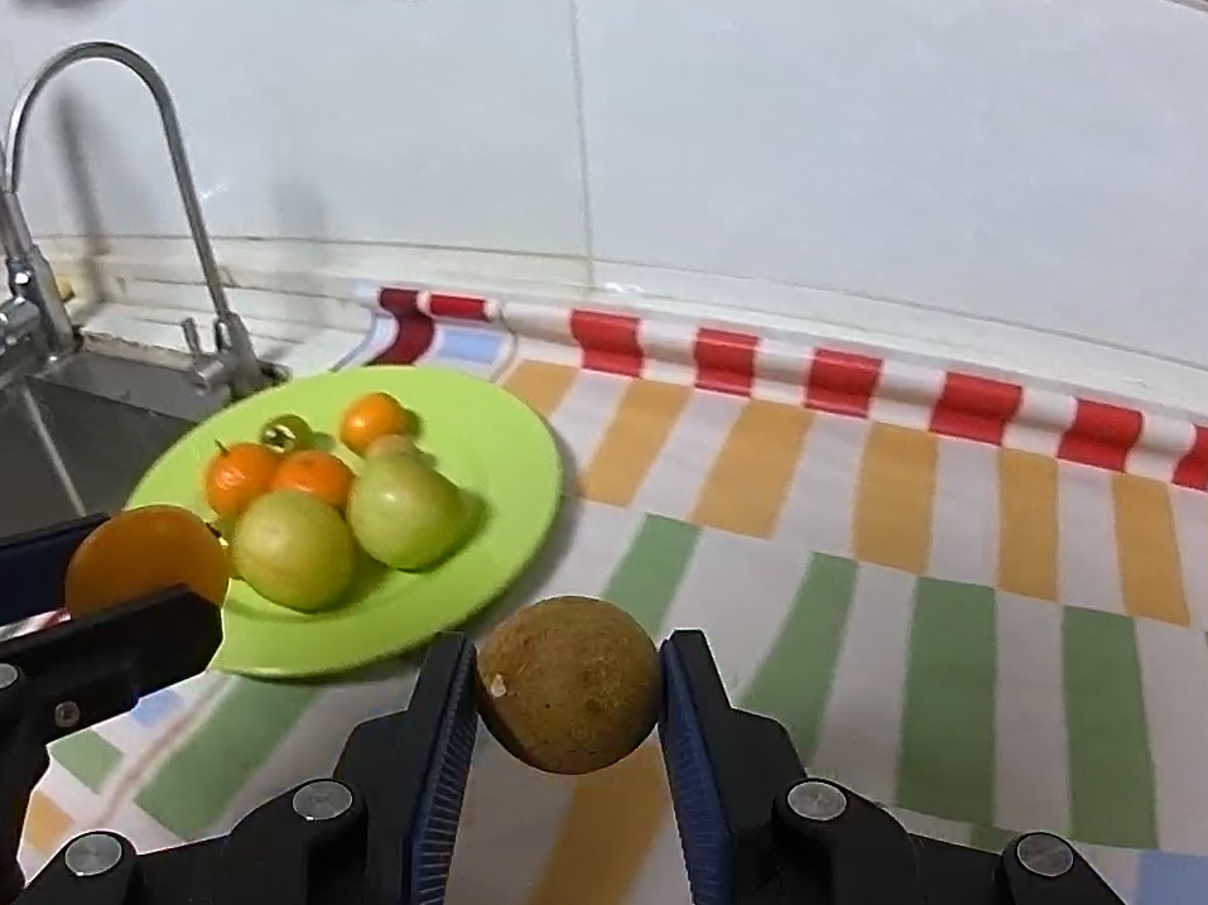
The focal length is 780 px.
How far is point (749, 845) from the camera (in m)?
0.07
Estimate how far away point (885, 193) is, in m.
0.35
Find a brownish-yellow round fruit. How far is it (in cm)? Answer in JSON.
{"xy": [569, 684], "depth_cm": 10.4}
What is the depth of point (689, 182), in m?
0.39
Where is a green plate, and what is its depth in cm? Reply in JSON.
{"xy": [519, 461], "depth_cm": 37.0}
